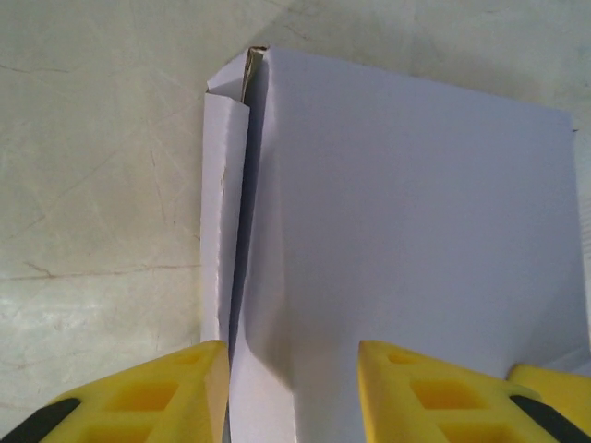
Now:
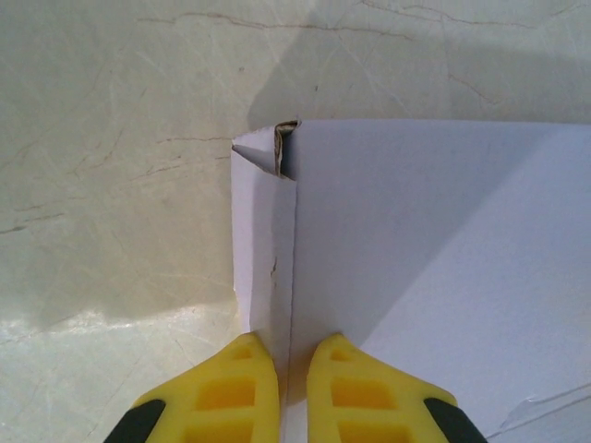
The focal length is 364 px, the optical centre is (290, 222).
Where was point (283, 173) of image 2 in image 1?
moved
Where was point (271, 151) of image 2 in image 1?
moved
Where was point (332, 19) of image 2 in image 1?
out of view
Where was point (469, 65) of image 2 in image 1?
[429, 17]
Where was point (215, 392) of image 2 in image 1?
on the gripper
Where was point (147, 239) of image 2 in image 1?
[159, 26]
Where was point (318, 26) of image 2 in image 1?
out of view
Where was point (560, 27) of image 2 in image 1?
[487, 25]
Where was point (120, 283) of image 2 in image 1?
[121, 59]
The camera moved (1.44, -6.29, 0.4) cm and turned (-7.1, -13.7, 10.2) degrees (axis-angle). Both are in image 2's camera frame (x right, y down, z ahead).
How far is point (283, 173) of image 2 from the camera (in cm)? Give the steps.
In image 1: it moved, so can't triangulate
Depth by eye ~ 7.3 cm
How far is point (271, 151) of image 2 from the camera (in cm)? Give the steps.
In image 1: it moved, so can't triangulate
Depth by eye ~ 7.3 cm
